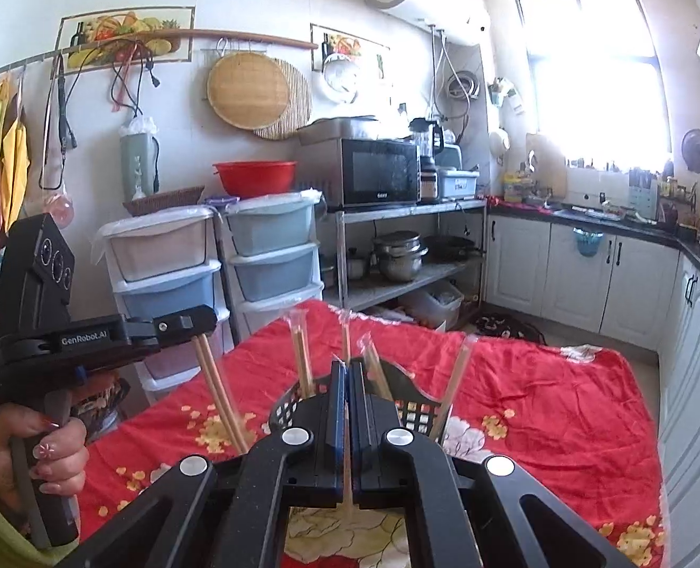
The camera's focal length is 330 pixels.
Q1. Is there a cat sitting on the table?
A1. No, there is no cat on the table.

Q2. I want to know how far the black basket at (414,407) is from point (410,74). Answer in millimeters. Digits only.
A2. 2073

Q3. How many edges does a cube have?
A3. A cube has twelve edges.

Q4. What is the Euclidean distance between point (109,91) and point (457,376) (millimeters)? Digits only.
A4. 1351

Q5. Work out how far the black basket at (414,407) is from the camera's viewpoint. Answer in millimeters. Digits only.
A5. 320

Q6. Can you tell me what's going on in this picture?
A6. Hand-held grippers are held over a table with a red floral cloth, where bundles of wrapped sticks stand in a dark basket, with kitchen shelves, drawers and cabinets behind.

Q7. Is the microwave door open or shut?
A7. The microwave door is shut.

